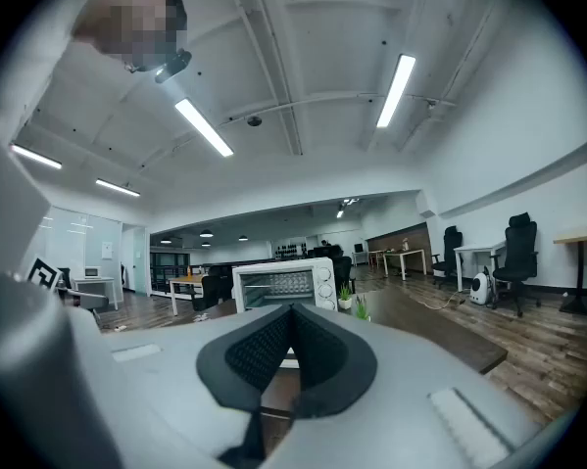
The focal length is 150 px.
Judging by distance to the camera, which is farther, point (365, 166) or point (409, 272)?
point (409, 272)

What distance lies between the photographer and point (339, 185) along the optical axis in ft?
9.557

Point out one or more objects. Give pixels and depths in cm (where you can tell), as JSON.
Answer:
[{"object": "plant", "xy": [346, 297], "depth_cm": 68.9}, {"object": "oven", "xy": [282, 283], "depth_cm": 79.5}, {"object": "table", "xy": [437, 339]}]

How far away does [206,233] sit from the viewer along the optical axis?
14.477ft

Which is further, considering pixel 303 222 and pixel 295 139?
pixel 303 222

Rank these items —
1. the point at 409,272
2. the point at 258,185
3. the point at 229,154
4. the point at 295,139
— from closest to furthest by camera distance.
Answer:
1. the point at 229,154
2. the point at 295,139
3. the point at 258,185
4. the point at 409,272

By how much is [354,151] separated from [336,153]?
0.414 meters

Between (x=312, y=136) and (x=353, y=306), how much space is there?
314.6 cm

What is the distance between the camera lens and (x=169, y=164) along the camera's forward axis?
279.4 centimetres

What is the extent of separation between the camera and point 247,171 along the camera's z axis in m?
3.209

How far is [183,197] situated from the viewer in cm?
342.6

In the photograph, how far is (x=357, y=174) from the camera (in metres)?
2.869

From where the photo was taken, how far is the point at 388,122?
64.10 inches

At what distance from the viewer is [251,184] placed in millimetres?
3179

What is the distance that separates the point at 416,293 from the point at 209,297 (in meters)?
3.570

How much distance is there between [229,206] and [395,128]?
3955 millimetres

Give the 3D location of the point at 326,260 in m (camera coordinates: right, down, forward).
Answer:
(0.125, 0.100, 0.543)

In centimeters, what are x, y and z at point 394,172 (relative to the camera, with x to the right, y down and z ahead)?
(222.4, -135.0, 273.0)
